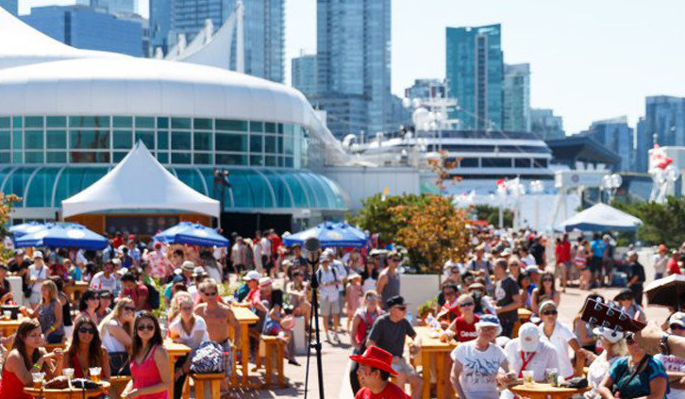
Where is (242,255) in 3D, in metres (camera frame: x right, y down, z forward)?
(-2.51, 1.40, 32.30)

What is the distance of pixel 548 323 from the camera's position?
11.0 meters

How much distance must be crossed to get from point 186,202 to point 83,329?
24.6m

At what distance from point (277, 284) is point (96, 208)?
8447mm

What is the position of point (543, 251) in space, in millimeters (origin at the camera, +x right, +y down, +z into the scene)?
(5090, 1312, 32243)

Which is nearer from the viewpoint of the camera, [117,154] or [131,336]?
[131,336]

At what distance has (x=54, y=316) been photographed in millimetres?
15136

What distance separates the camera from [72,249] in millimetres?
30678

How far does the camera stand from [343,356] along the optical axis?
18.5 m

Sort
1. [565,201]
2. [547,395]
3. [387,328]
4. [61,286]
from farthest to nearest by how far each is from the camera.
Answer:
[565,201] > [61,286] > [387,328] > [547,395]

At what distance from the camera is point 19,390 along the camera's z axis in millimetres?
9460

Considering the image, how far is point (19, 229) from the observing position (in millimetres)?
27191

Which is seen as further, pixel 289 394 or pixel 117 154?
pixel 117 154

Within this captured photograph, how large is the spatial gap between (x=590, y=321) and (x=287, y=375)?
12.7 m

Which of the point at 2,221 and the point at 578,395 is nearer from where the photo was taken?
the point at 578,395

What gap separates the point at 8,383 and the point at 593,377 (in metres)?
4.25

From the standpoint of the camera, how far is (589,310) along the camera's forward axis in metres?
3.91

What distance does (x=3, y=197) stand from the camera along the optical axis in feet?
79.3

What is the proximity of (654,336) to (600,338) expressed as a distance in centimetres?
561

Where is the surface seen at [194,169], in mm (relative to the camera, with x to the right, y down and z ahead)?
(-5897, -1208, 51628)

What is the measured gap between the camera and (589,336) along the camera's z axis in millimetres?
13422

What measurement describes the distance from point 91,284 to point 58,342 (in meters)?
4.76

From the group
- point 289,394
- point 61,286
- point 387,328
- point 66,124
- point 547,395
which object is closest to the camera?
point 547,395
